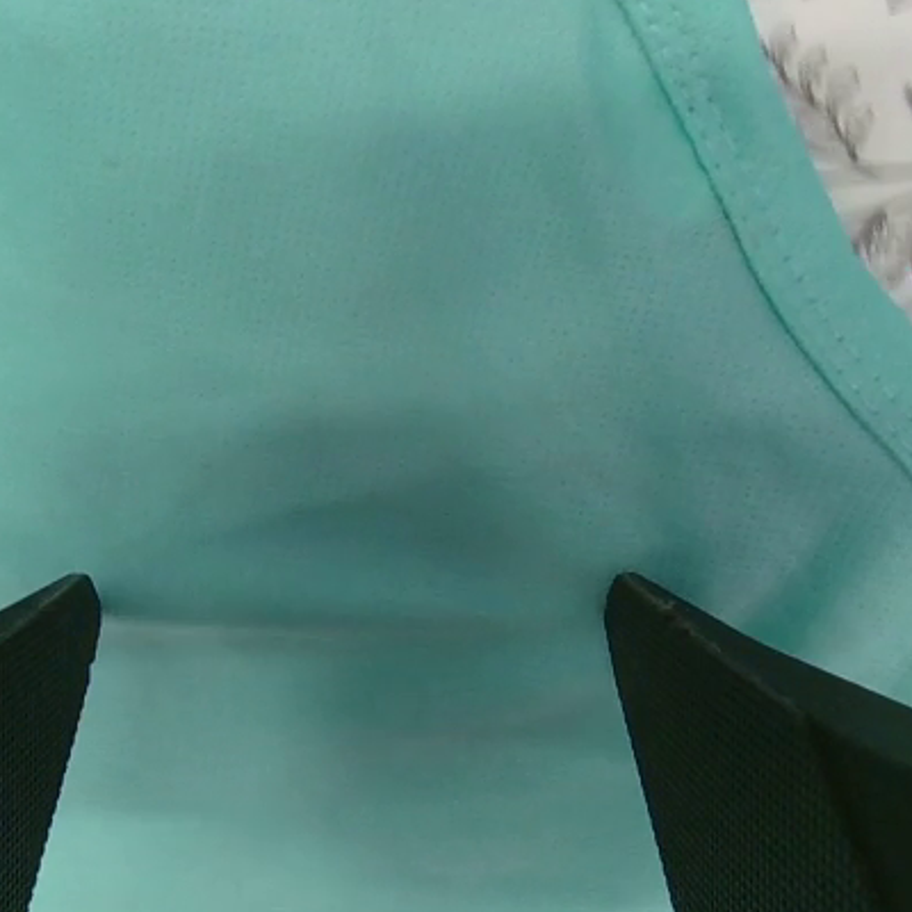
How far is the teal cloth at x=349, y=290 beyond where the jaws currently end, along the gripper axis, in m? Just the number. Answer: 0.036
